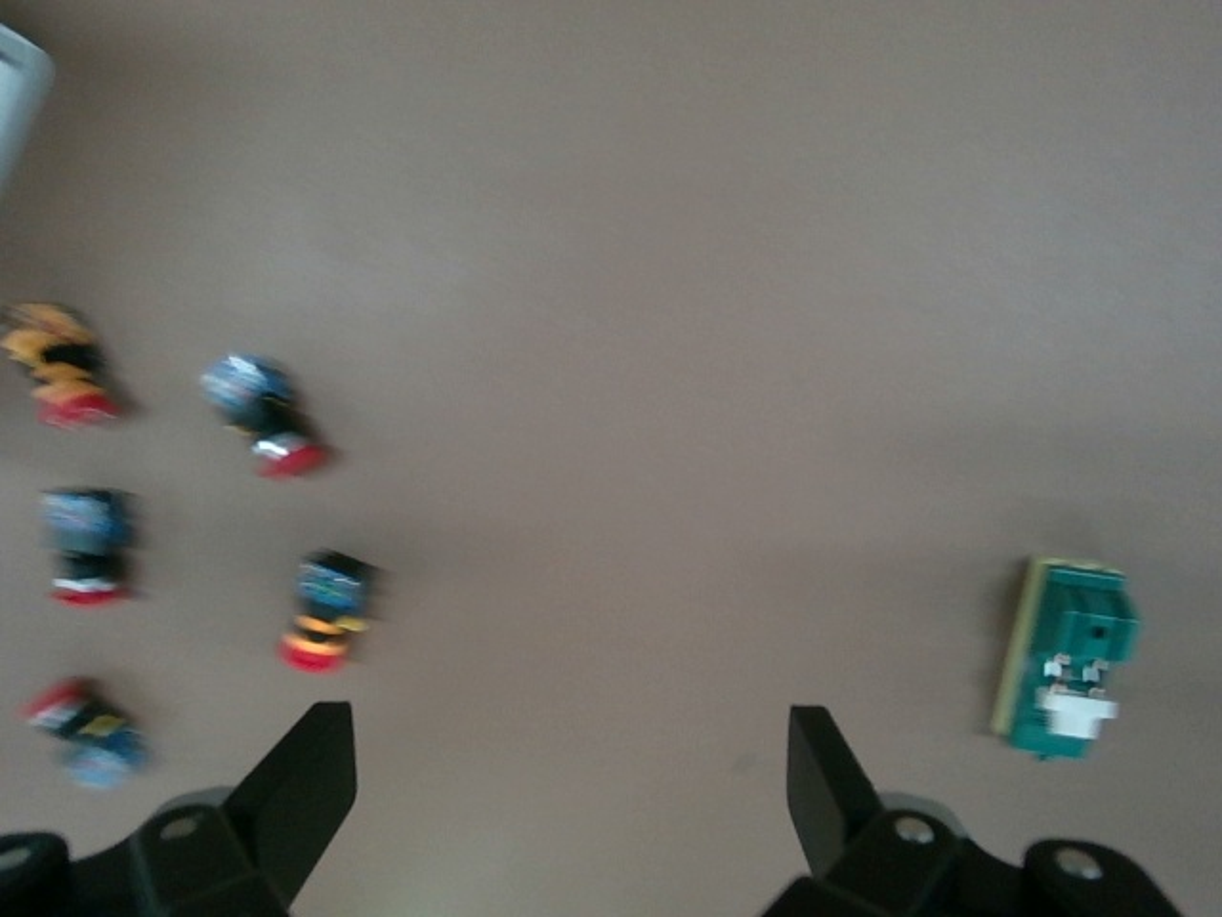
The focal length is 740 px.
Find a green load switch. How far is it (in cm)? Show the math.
Position in the image: (1075, 625)
Opposite edges: (1043, 758), (1092, 563)
Apparent size = √((1092 - 1043)² + (758 - 563)²) = 201 px
Actual size ≈ 12.5 cm
Distance from the camera = focal length × actual size / apparent size = 740 × 12.5 / 201 = 46.0 cm
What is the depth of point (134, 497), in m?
0.511
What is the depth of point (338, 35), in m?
0.446
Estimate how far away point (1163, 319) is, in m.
0.436
